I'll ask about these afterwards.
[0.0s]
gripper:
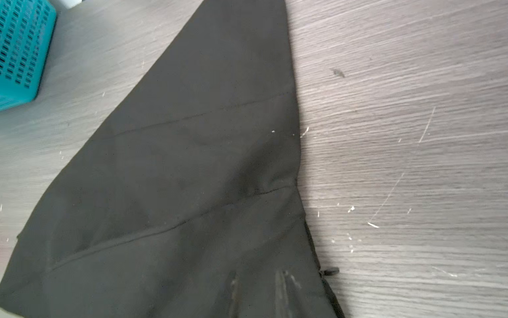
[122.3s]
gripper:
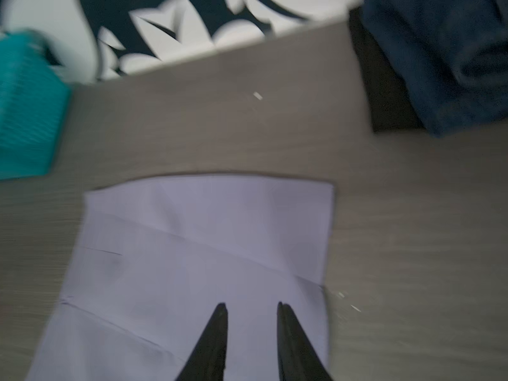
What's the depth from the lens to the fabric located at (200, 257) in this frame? Roughly 29 cm.
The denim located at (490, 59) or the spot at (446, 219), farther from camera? The spot at (446, 219).
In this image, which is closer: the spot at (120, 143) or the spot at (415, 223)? The spot at (415, 223).
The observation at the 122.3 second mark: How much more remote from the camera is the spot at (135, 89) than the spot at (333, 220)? Roughly 18 cm.
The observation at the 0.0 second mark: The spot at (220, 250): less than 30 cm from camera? Yes.
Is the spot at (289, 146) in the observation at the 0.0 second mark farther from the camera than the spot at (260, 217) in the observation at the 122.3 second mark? No.
